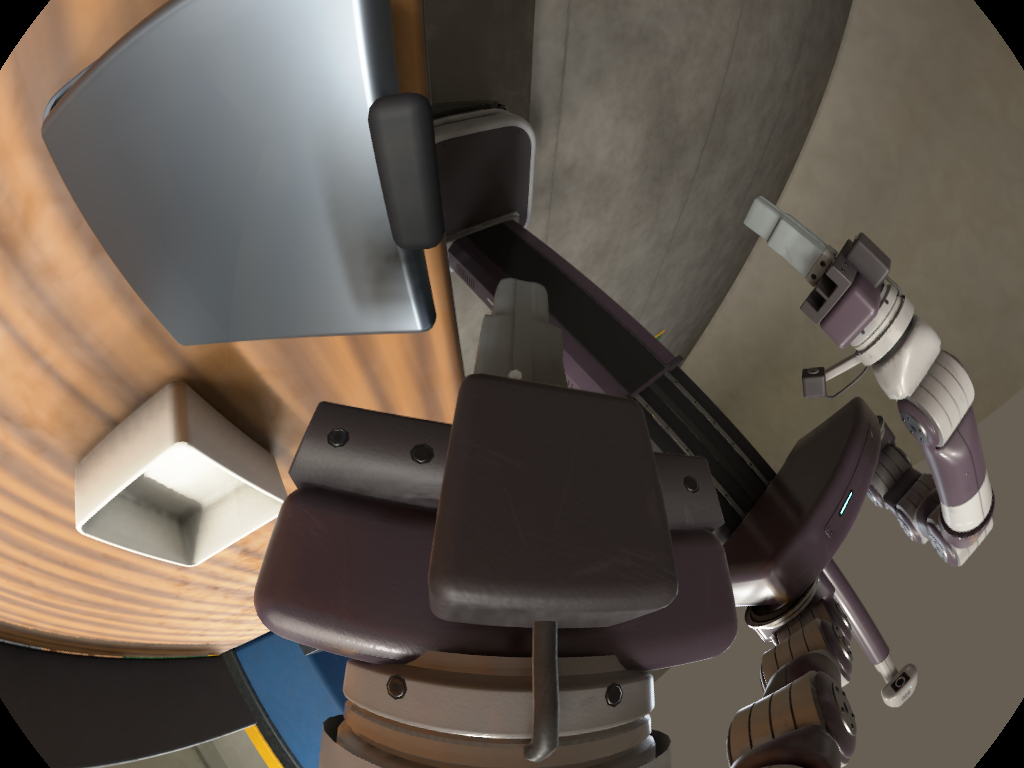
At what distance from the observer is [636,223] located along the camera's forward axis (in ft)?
6.277

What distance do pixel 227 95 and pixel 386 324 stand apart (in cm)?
8.0

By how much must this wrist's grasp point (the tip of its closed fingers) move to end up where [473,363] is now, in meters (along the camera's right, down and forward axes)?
(-0.215, -0.080, 1.834)

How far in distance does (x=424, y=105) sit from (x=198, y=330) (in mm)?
120

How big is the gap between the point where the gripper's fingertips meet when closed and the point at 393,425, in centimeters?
9.7

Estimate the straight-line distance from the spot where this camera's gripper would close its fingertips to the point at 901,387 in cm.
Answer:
29.6

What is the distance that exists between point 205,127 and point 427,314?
82 millimetres

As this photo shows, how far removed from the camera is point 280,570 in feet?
0.149

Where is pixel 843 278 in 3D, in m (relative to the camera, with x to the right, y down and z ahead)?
(0.230, -0.073, 0.168)

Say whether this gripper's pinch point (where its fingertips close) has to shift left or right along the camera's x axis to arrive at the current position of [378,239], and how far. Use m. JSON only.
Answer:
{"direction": "left", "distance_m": 0.035}

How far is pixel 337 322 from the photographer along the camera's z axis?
10.4 cm

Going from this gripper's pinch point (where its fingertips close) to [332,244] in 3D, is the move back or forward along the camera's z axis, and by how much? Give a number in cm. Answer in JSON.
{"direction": "back", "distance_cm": 7.6}

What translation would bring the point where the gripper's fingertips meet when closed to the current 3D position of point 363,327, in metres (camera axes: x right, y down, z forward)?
(-0.049, 0.015, -0.048)

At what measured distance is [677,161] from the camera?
1.660m

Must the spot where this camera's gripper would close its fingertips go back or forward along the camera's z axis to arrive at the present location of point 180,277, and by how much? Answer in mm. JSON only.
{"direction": "back", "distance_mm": 77}

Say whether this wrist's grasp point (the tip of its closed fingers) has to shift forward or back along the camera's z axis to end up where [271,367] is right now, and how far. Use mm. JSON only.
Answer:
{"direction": "forward", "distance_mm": 44}

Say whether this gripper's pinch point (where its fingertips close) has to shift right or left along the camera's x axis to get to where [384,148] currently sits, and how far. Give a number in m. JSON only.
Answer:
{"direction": "left", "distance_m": 0.025}

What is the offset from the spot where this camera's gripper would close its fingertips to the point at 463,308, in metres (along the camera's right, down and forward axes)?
(-0.221, -0.307, 1.444)

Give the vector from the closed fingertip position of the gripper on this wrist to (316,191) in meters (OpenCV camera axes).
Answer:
(-0.046, -0.010, -0.089)

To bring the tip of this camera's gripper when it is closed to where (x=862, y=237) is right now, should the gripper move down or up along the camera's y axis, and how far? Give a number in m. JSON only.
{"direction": "up", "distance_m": 0.077}
